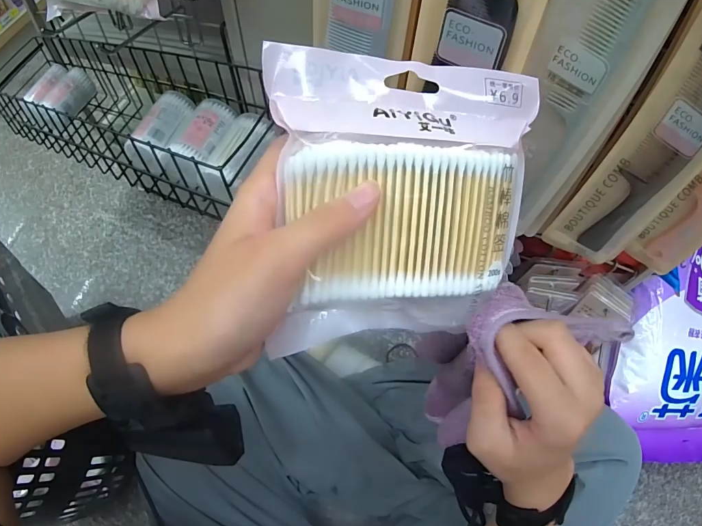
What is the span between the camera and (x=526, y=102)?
206 mm

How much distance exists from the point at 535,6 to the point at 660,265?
29.6cm

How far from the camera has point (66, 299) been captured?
0.663 meters

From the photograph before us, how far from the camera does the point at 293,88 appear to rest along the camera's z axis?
184mm

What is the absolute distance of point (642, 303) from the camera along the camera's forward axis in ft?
1.633

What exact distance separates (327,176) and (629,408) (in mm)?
559

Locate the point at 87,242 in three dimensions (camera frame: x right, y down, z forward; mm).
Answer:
(-519, -27, 712)

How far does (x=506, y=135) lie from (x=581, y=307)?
32.1 centimetres

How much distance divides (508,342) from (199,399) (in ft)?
0.542

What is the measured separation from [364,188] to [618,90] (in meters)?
0.173

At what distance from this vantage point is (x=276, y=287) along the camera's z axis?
16.3cm

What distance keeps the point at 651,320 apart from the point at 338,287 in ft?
1.726

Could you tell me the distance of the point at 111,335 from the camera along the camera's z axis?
0.174 m

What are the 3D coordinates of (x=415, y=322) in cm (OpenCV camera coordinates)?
(3.6, 3.3, 23.1)

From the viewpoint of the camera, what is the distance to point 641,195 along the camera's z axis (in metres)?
0.261

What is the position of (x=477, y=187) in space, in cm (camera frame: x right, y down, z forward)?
(6.3, -3.6, 19.9)

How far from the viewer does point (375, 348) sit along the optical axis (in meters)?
0.638

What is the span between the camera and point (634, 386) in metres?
0.474
